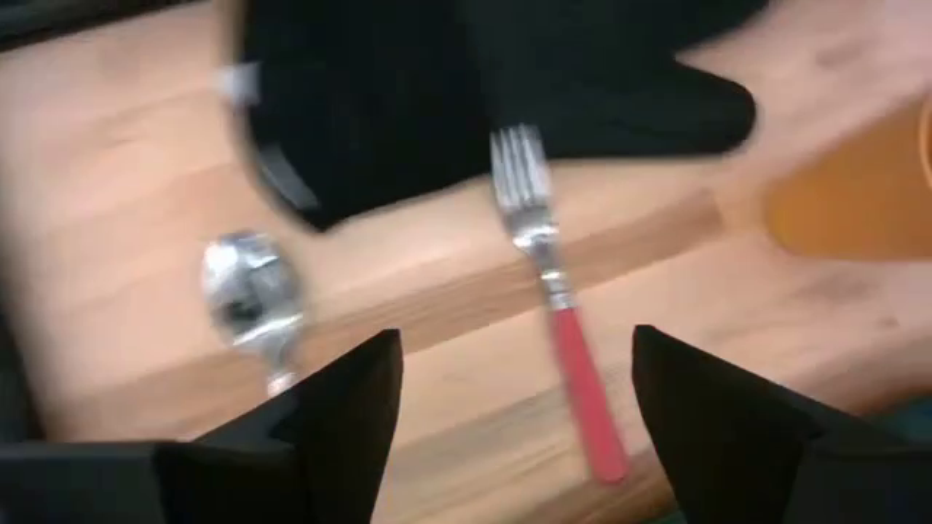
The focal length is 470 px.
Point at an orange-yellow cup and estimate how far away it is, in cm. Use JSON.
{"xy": [849, 208], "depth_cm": 21.3}
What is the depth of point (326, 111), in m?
0.235
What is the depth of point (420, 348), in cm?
25.3
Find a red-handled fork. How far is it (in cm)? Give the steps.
Location: (519, 160)
Endpoints: (507, 128), (603, 480)
Size in pixels = sqrt((603 - 507)^2 + (480 - 128)^2) = 365 px
Physical size: about 19.5 cm
Distance = focal length * physical size / size in pixels = 470 * 19.5 / 365 = 25.1 cm
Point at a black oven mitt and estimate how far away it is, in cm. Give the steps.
Location: (389, 79)
Endpoints: (243, 114), (753, 114)
Size in pixels = 753 - 243 = 510 px
Physical size: about 27.8 cm
Distance = focal length * physical size / size in pixels = 470 * 27.8 / 510 = 25.6 cm
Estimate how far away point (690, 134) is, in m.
0.265
